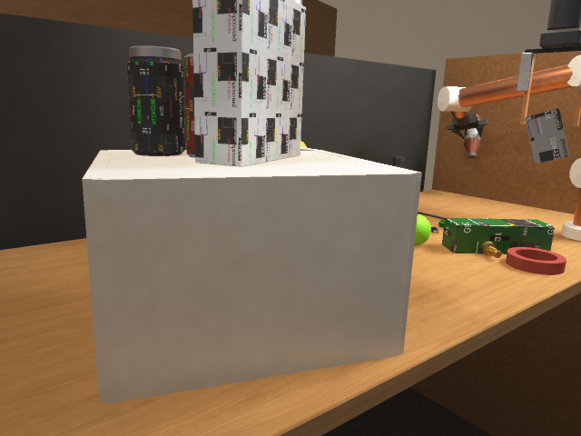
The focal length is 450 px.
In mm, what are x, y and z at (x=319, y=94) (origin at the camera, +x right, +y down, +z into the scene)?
(92, -399, 1439)

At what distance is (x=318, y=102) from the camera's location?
1444 mm

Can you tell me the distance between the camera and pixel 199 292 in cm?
45.6

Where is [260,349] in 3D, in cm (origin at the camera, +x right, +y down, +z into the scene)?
(-3.4, 14.6, 49.6)

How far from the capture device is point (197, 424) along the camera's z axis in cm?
42.7

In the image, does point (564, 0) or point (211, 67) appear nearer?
point (211, 67)

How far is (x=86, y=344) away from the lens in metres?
0.56

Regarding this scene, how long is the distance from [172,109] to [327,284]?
314 millimetres

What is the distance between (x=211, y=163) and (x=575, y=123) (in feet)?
2.06

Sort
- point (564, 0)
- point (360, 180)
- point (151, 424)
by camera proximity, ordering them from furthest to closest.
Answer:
1. point (564, 0)
2. point (360, 180)
3. point (151, 424)

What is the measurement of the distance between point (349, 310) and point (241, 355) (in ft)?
0.44

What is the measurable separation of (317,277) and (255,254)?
79 mm

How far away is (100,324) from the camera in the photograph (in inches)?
17.06

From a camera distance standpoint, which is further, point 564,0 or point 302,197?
point 564,0

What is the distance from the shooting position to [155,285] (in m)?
0.44

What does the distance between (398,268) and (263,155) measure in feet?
0.71

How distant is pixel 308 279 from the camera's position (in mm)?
496

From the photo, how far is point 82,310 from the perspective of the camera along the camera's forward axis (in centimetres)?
65.5

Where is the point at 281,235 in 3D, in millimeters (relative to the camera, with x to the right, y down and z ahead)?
(-9, 19, 473)

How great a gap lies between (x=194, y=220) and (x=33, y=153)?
0.72m

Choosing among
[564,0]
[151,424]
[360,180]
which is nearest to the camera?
[151,424]

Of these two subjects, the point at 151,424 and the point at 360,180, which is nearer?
the point at 151,424

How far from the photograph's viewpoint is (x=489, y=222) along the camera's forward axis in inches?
39.70
